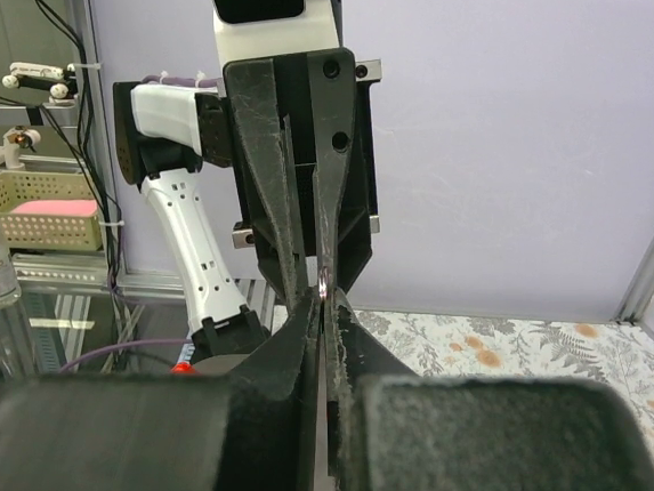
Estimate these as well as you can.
3D distance between the spot at [419, 314] and the spot at [237, 296]: 404 mm
the spot at [583, 172] distance from viewpoint: 773 mm
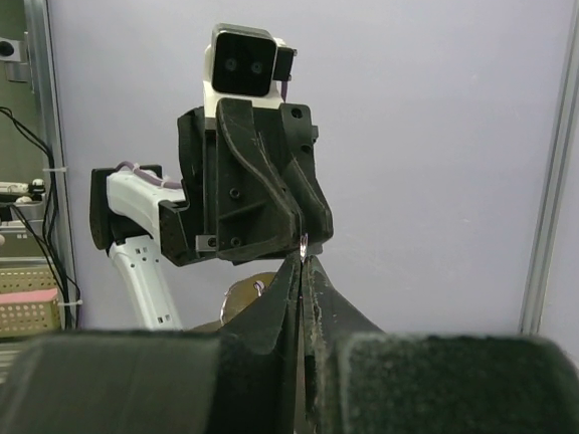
3D distance between the spot at [113, 43] and the spot at [214, 2]: 194 mm
the spot at [75, 255] distance from viewpoint: 776 mm
